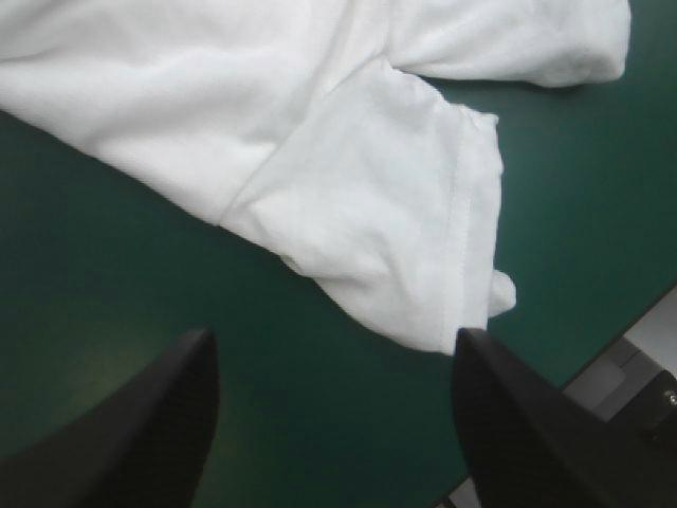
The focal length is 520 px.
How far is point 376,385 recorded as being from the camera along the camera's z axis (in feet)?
0.777

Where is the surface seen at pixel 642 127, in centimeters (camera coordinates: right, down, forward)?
(13.9, -4.6, 23.9)

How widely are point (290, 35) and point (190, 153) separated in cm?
6.4

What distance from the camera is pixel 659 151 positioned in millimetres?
240

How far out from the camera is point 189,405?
99 mm

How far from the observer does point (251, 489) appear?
0.775 feet

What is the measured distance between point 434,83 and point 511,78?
33 millimetres

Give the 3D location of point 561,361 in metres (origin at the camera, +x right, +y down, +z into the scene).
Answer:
(0.105, 0.062, 0.243)

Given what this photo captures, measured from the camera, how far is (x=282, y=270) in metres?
0.232

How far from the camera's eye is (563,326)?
242 millimetres

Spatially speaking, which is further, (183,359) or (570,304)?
(570,304)

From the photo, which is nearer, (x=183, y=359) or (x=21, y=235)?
(x=183, y=359)

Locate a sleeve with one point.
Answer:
(391, 233)

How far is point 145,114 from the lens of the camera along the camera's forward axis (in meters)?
0.223

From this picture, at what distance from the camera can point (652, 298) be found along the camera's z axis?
24.5cm

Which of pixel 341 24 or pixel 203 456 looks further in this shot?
pixel 341 24

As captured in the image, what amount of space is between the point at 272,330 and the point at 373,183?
0.080 m

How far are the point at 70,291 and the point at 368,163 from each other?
0.140 metres
